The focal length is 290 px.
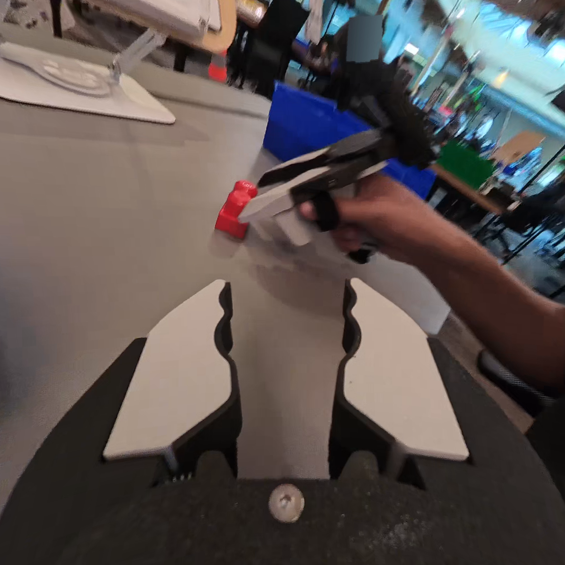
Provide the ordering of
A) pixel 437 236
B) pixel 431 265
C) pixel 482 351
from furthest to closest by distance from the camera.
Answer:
1. pixel 482 351
2. pixel 431 265
3. pixel 437 236

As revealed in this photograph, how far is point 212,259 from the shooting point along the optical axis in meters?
0.28

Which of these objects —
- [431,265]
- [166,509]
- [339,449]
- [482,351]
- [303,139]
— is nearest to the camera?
[166,509]

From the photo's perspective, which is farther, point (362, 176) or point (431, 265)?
point (431, 265)

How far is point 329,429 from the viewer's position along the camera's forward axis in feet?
0.64

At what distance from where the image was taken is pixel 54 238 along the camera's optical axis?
22.2 cm

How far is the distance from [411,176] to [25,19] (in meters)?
2.38

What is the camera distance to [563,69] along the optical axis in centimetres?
506.9

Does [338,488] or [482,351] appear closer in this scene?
[338,488]

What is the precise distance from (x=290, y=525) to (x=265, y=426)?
0.478 feet

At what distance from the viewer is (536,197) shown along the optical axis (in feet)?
10.93

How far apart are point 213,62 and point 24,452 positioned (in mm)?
2141

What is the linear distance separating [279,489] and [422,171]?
63.8 cm

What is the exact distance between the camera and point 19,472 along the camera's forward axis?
12.2cm

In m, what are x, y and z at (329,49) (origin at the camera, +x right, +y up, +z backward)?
(0.590, 2.788, -3.696)

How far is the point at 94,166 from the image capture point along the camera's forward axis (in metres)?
0.31

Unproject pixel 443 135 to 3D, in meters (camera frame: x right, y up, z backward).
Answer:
(2.614, 2.350, -4.769)

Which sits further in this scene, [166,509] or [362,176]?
[362,176]

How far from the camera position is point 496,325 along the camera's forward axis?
1.010 ft

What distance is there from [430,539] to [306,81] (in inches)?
206.64

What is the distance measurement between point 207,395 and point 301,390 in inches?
5.96

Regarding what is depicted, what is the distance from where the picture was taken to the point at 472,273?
29.0 cm

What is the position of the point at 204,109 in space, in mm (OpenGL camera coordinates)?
(-148, 331, -590)
